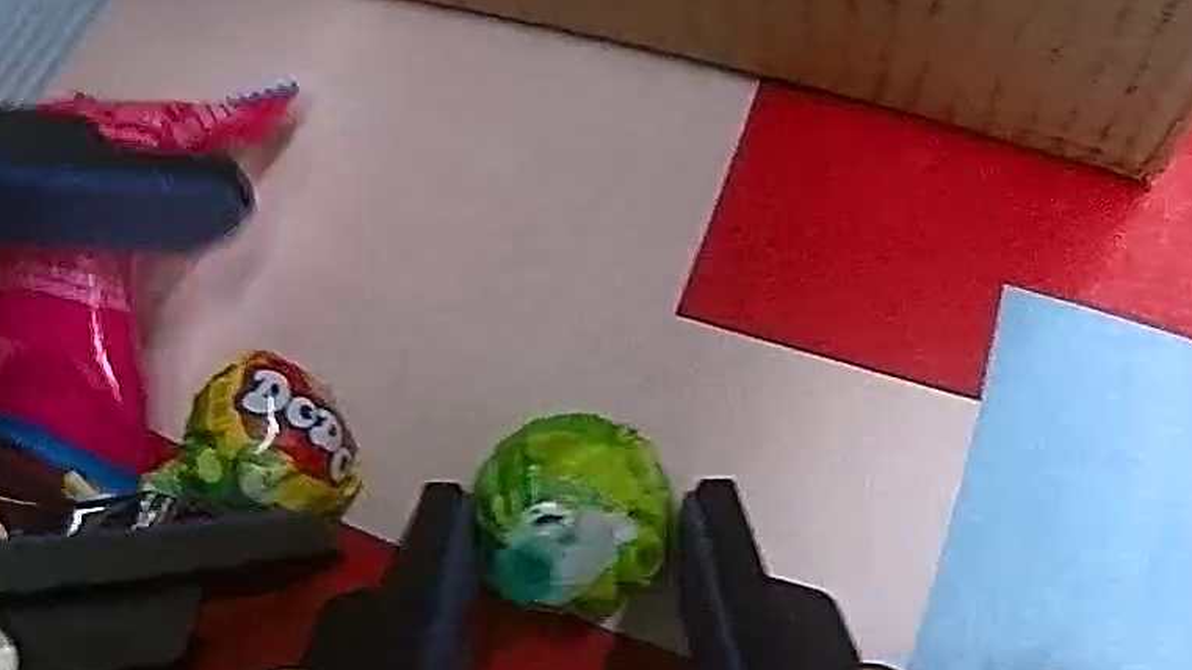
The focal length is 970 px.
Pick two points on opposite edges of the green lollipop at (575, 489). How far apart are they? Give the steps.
Real size ≈ 2.4 cm
Endpoints: (551, 611), (591, 415)
Size in the image = √((591 − 551)² + (611 − 415)²) = 200 px
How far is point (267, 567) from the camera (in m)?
0.104
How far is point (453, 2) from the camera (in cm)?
16.9
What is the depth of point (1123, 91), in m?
0.121
